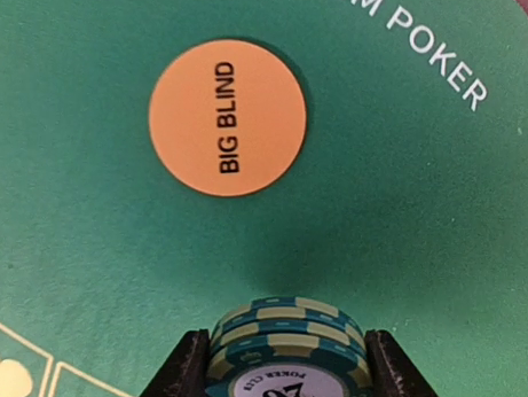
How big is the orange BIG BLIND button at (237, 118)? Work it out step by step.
Actual span ~ 5.0 cm
Edges: (149, 118), (306, 118)
Span in pixels = 306 - 149 = 157 px
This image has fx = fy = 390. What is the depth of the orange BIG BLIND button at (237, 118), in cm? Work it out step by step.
Depth = focal length * actual span / span in pixels = 390 * 5.0 / 157 = 12.4 cm
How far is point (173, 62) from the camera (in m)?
0.121
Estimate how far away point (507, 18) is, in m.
0.136
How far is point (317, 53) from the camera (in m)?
0.127
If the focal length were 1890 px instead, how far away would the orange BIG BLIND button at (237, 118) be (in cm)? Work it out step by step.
Depth = focal length * actual span / span in pixels = 1890 * 5.0 / 157 = 60.2 cm
